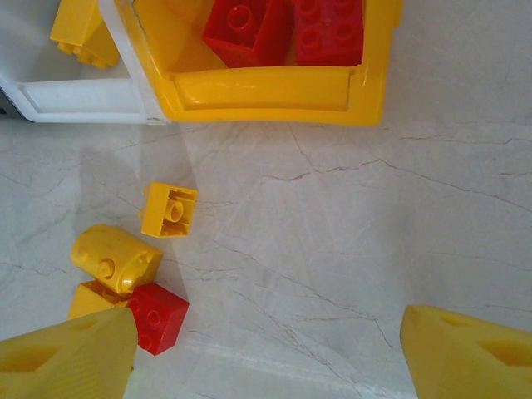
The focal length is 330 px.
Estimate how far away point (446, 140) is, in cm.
16.8
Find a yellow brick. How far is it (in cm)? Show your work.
Position in the image: (120, 261)
Edges: (78, 238), (153, 279)
Size in pixels = sqrt((153 - 78)^2 + (279 - 238)^2) = 85 px
Real size ≈ 5.5 cm
Depth = focal length * real size / size in pixels = 330 * 5.5 / 85 = 21.4 cm
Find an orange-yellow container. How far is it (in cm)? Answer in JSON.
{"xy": [196, 89], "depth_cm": 17.2}
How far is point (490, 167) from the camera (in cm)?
16.1
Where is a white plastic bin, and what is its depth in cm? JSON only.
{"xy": [51, 86], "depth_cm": 20.7}
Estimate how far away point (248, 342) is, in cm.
19.7
